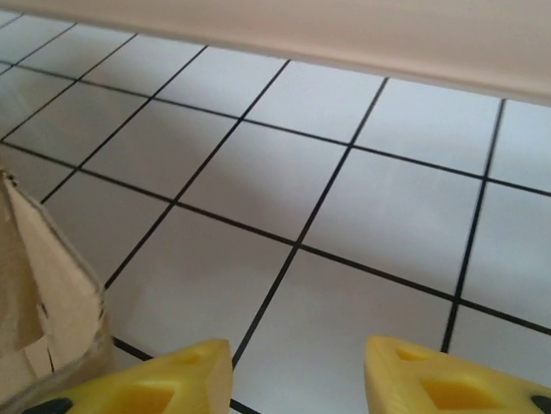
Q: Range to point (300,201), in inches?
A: Maybe 10.9 in.
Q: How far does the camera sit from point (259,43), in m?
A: It's about 0.423 m away.
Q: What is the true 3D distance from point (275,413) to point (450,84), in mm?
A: I'd say 301 mm.
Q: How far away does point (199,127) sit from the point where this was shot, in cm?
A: Close to 34.3 cm.
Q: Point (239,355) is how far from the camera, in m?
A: It's 0.214 m away.
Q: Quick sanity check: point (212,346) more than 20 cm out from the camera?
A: nope
